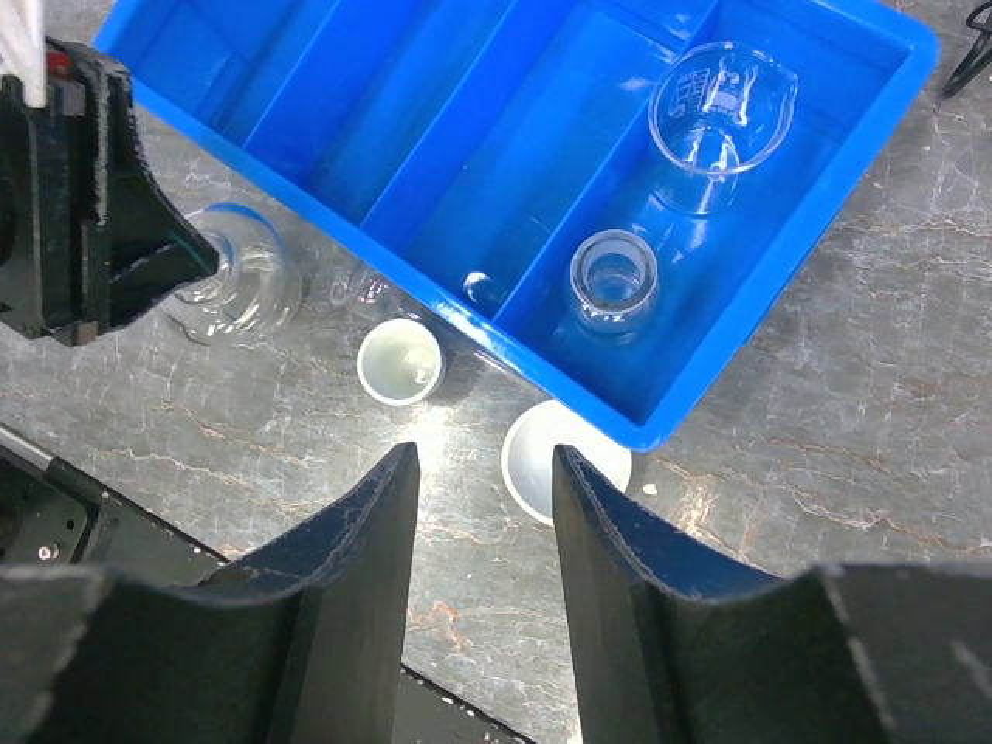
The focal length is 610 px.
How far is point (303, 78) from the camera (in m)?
0.317
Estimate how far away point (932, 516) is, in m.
0.292
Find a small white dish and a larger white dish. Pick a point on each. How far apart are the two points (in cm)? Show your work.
Small white dish: at (402, 363), depth ≈ 33.4 cm
Larger white dish: at (535, 465), depth ≈ 31.7 cm
Gap across the image ≈ 9.0 cm
Depth gap = 33.4 − 31.7 = 1.7 cm
Distance = √(gap across the image² + depth gap²) = √(9.0² + 1.7²) = 9.2 cm
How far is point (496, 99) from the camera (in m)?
0.332
